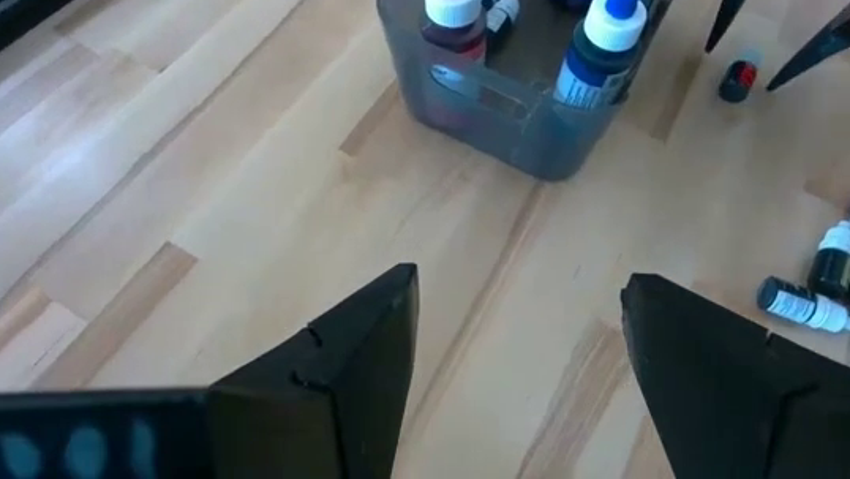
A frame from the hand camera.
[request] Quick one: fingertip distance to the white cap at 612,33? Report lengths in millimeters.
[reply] 179 millimeters from the fingertips.
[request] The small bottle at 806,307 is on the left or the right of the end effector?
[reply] Right, I think.
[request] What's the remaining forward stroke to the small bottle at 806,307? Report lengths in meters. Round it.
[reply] Estimated 0.14 meters.
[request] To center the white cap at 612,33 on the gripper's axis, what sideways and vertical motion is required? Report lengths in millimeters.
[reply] Move the gripper 54 millimeters to the right and 47 millimeters up.
